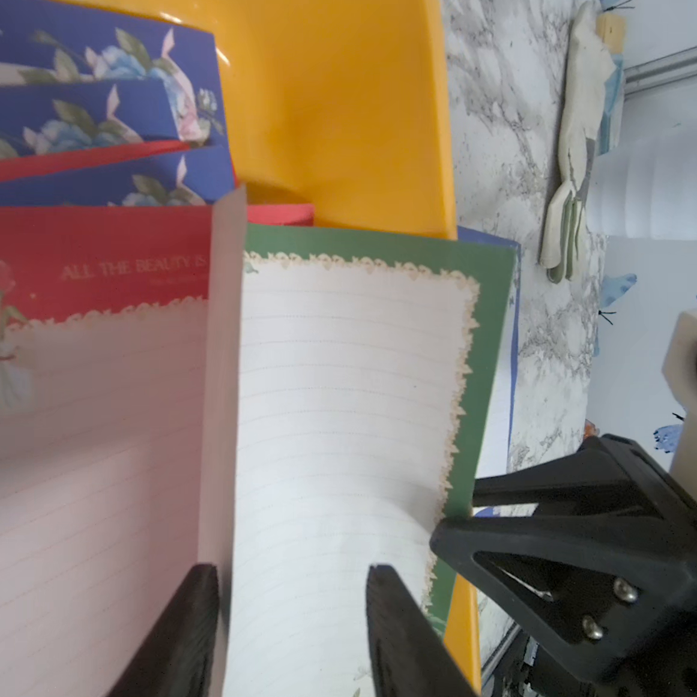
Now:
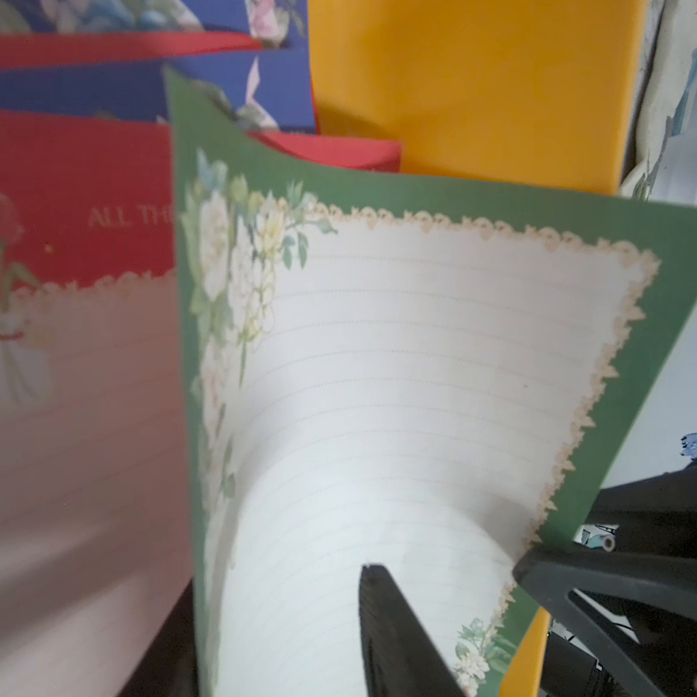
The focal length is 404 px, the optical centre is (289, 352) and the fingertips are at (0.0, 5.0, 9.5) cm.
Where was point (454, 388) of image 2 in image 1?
[363, 392]
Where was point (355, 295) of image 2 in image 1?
[277, 320]
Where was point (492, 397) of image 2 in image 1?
[392, 397]
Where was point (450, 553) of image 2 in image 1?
[379, 539]
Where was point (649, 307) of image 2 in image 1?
[480, 318]
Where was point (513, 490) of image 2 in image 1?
[420, 475]
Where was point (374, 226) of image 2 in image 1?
[287, 266]
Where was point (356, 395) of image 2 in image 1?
[285, 403]
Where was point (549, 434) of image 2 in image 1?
[437, 424]
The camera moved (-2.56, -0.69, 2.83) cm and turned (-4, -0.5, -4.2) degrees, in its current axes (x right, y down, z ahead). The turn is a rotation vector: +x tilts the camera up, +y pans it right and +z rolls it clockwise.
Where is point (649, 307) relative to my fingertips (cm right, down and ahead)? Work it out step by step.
Same point in image 1: (480, 318)
Lens distortion: small
Without the rotation = (480, 318) rotated by (4, 0.5, 4.2) degrees = (489, 304)
Disparity in x = 489 - 649 = -160 px
Pixels from centre = 489 - 289 = 200 px
Depth = (focal length * move right - pixels from centre * move ahead) / disparity = (404 * (-2.56) - 200 * 2.83) / (-160) = (-1034.24 - 566) / (-160) = -1600.24 / (-160) = 10.0 cm
Right of the camera = (x - centre x) * depth / focal length = (649 - 289) * 10.0 / 404 = 8.9 cm
Down from the camera = (y - centre y) * depth / focal length = (307 - 352) * 10.0 / 404 = -1.1 cm
From the fingertips = (right, down, depth) - fingertips = (8.9, -1.1, 10.0) - (0.0, 5.0, 9.5) = (8.9, -6.1, 0.5) cm
Between the fingers? no
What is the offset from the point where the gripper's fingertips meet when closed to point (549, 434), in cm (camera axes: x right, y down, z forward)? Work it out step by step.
Same point in image 1: (437, 424)
Lens distortion: small
Without the rotation = (437, 424) rotated by (4, 0.5, 4.2) degrees = (435, 406)
Disparity in x = 435 - 549 = -114 px
Pixels from centre = 435 - 289 = 146 px
Depth = (focal length * move right - pixels from centre * move ahead) / disparity = (404 * (-2.56) - 146 * 2.83) / (-114) = (-1034.24 - 413.18) / (-114) = -1447.42 / (-114) = 12.7 cm
Right of the camera ≈ 8.2 cm
Down from the camera ≈ 2.4 cm
From the fingertips = (right, down, depth) - fingertips = (8.2, 2.4, 12.7) - (0.0, 5.0, 9.5) = (8.2, -2.6, 3.2) cm
Between the fingers? no
